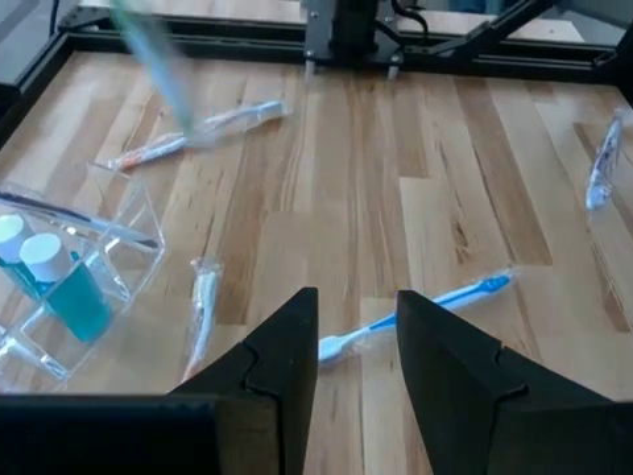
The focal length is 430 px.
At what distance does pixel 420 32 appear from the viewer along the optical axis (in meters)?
0.60

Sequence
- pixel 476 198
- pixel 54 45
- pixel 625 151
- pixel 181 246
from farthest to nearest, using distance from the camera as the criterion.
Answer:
pixel 54 45
pixel 625 151
pixel 476 198
pixel 181 246

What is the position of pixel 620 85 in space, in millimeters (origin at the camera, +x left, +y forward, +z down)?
(-418, 577, -210)

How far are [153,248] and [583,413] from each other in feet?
1.22

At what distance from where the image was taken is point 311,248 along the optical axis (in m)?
0.38

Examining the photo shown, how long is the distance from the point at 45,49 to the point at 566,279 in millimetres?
636

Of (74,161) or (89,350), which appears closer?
(89,350)

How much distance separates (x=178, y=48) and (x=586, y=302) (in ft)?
1.81

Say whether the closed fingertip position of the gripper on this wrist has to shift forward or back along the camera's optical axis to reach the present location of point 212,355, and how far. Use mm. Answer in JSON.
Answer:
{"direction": "forward", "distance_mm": 206}

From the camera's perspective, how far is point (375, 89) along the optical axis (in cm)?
54.5

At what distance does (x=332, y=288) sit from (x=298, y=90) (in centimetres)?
28.9

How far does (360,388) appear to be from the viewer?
305mm

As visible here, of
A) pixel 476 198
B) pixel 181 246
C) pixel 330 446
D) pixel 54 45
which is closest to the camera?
pixel 330 446

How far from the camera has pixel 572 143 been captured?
19.51 inches

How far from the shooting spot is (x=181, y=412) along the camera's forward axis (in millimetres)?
35

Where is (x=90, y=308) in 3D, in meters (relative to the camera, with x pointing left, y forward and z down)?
(0.156, 0.295, 0.049)

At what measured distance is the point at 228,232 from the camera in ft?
1.27

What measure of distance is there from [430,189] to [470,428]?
0.39 metres

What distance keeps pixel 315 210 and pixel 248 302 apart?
11.6 centimetres

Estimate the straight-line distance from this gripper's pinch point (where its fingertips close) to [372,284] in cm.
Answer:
25.5

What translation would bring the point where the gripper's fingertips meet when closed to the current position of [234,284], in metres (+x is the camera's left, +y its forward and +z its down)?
(0.080, 0.246, 0.019)

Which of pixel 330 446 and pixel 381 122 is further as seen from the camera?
pixel 381 122

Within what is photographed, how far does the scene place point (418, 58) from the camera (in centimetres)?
56.5

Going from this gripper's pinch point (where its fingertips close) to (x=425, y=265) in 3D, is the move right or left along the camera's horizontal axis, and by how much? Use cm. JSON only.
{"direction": "right", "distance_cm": 8.4}

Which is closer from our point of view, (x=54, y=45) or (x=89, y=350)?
(x=89, y=350)

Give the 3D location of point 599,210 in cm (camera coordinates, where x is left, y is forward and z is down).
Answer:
(-28.8, 42.8, -2.8)

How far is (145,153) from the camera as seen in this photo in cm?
44.0
